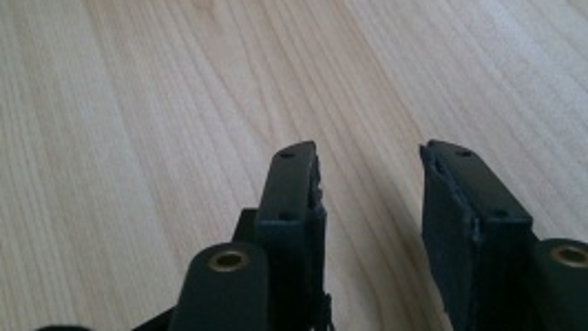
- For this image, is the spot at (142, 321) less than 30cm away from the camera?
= yep
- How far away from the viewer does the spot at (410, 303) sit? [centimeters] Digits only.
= 11.5
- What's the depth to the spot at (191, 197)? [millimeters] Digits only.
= 139
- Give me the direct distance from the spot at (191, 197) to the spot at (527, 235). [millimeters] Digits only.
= 96
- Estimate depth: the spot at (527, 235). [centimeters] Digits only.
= 6.7
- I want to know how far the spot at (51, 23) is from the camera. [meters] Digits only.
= 0.174
